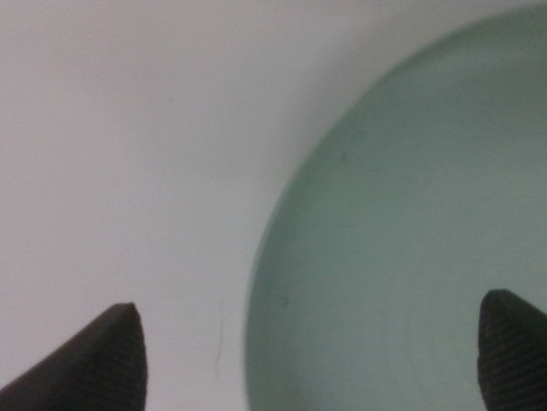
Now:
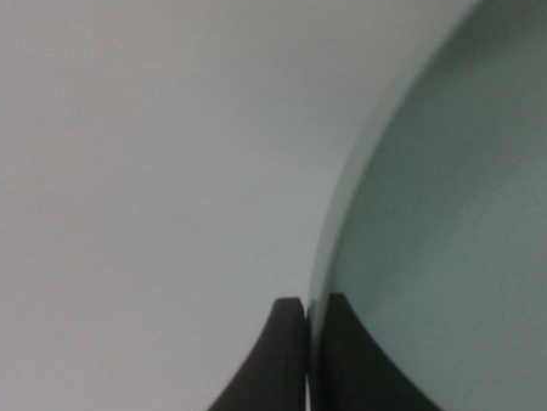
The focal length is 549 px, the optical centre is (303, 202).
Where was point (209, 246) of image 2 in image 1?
out of view
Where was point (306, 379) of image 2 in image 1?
on the gripper
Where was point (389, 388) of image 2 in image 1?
on the gripper
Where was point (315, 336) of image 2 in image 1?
on the gripper
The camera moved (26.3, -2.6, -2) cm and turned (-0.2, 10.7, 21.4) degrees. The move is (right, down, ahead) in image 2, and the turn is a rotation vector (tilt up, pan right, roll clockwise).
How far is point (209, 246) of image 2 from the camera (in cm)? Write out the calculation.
Same point in image 1: out of view, so can't triangulate
Estimated depth: about 23.8 cm
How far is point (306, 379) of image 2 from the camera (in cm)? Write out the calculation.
Same point in image 1: it moves with the camera, so can't triangulate
Estimated depth: about 10.4 cm
